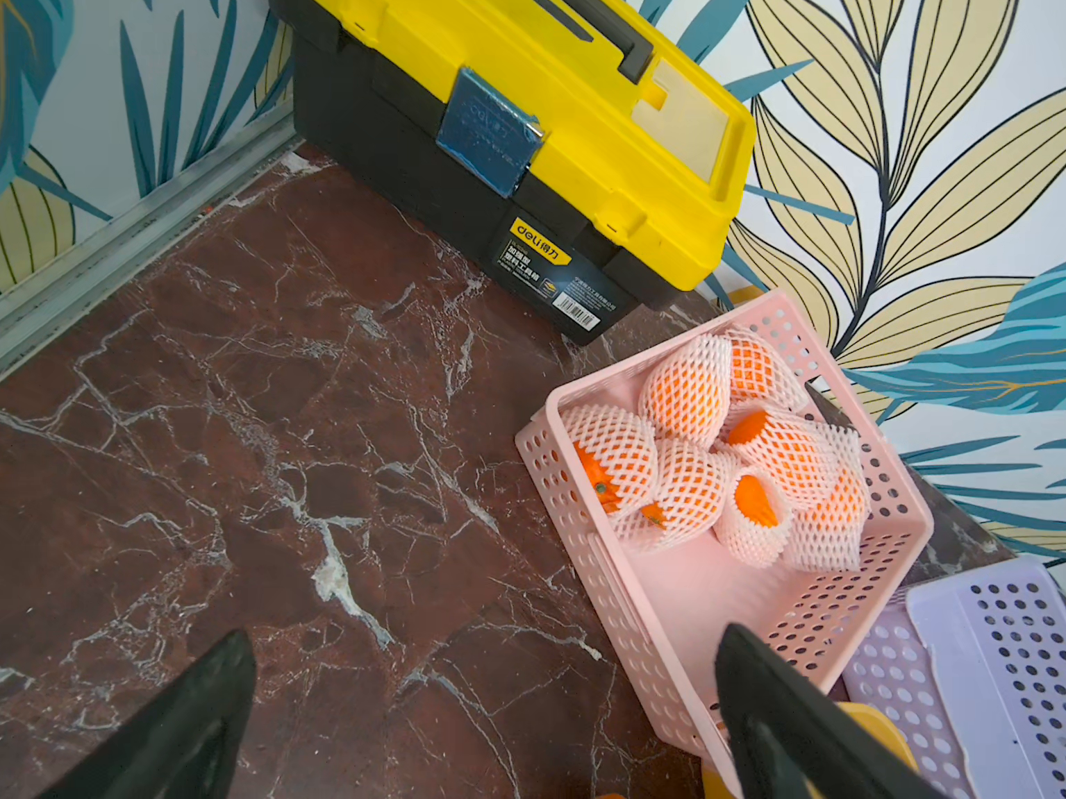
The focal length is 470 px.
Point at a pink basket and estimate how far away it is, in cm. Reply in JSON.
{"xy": [669, 598], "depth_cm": 39.2}
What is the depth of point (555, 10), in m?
0.322
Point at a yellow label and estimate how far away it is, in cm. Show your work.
Location: (530, 236)
Opposite edges: (514, 223), (567, 264)
Apparent span = √((567 − 514)² + (264 − 223)²) = 67 px
True span ≈ 5.3 cm
Distance from the camera = focal length × true span ÷ apparent span = 470 × 5.3 ÷ 67 = 37.2 cm
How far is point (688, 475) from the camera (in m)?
0.360
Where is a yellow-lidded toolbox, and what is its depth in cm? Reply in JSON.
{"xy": [497, 94], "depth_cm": 29.9}
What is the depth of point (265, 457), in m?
0.315
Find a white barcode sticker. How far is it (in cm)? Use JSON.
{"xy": [571, 308], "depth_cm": 41.6}
